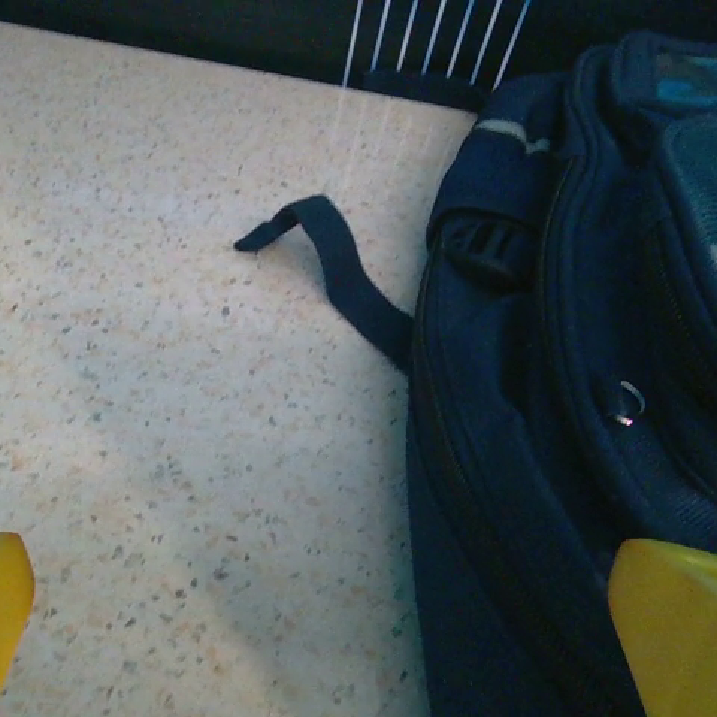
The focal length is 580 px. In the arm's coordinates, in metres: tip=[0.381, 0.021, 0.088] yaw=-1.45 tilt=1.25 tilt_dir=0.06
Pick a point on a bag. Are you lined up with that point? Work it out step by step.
Bag: pixel (590, 350)
Going straight down, the gripper lands at: (265, 699)
Error right in the image: about 0.067 m
Error up in the image: about 0.061 m
Image right, in the arm's axes = (cos(yaw), sin(yaw)) = (cos(-1.45), sin(-1.45)) = (0.121, -0.993)
Image up, in the arm's axes = (-sin(yaw), cos(yaw)) = (0.993, 0.121)
Move = error right * image right + error up * image up = 0.067 * (0.121, -0.993) + 0.061 * (0.993, 0.121) = (0.069, -0.059) m
New position = tip + move = (0.381, 0.021) + (0.069, -0.059) = (0.450, -0.038) m
Distance to move = sqrt(0.069^2 + (-0.059)^2) = 0.091 m
Lined up (within 0.02 m)? 0.091 >= 0.02, so no
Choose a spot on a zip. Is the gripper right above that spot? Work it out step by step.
Zip: pixel (574, 678)
Going straight down, the gripper lands at: (265, 699)
Error right in the image: about 0.062 m
Error up in the image: about -0.003 m
Image right, in the arm's axes = (cos(yaw), sin(yaw)) = (cos(-1.45), sin(-1.45)) = (0.121, -0.993)
Image up, in the arm's axes = (-sin(yaw), cos(yaw)) = (0.993, 0.121)
Move = error right * image right + error up * image up = 0.062 * (0.121, -0.993) + (-0.003) * (0.993, 0.121) = (0.005, -0.062) m
New position = tip + move = (0.381, 0.021) + (0.005, -0.062) = (0.386, -0.041) m
Distance to move = sqrt(0.005^2 + (-0.062)^2) = 0.062 m
Lined up (within 0.02 m)? 0.062 >= 0.02, so no
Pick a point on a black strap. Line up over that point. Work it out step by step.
Black strap: pixel (356, 298)
Going straight down, the gripper lands at: (265, 699)
Error right in the image: about 0.027 m
Error up in the image: about 0.155 m
Image right, in the arm's axes = (cos(yaw), sin(yaw)) = (cos(-1.45), sin(-1.45)) = (0.121, -0.993)
Image up, in the arm's axes = (-sin(yaw), cos(yaw)) = (0.993, 0.121)
Move = error right * image right + error up * image up = 0.027 * (0.121, -0.993) + 0.155 * (0.993, 0.121) = (0.157, -0.008) m
New position = tip + move = (0.381, 0.021) + (0.157, -0.008) = (0.538, 0.013) m
Distance to move = sqrt(0.157^2 + (-0.008)^2) = 0.157 m
Lined up already (within 0.02 m)? 0.157 >= 0.02, so no
